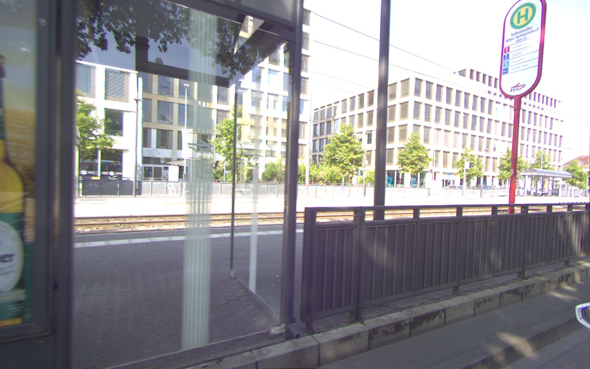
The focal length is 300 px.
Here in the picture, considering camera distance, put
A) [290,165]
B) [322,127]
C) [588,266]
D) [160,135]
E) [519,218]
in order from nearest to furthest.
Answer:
[290,165]
[588,266]
[519,218]
[160,135]
[322,127]

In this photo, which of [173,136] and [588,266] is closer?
[588,266]

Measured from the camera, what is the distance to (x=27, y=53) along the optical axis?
1489 mm

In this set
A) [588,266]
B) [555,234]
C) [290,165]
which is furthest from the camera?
[588,266]

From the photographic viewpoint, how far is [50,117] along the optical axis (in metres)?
1.52

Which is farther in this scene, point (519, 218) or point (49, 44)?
point (519, 218)

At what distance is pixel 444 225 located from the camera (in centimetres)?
768

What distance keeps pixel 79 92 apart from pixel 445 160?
62088mm

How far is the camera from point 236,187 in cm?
1766

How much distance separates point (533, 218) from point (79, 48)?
12.5 m

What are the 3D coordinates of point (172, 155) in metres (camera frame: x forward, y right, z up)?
(42.49, -17.50, 4.22)

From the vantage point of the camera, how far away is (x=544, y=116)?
74.8m

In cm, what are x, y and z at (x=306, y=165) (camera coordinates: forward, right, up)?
(3396, 99, 231)

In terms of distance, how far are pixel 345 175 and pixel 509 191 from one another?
2008 centimetres

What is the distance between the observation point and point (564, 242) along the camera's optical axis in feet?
15.5

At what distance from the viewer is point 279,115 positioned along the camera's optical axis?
2241 mm

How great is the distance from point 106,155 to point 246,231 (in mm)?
4313

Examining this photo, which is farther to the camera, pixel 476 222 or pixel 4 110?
pixel 476 222

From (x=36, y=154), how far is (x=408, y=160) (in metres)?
43.8

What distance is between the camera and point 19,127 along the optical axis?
1497 millimetres

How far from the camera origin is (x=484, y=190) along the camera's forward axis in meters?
30.4

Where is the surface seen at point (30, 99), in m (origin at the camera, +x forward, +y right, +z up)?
(1.50, -1.32, 0.42)

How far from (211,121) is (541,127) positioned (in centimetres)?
9434
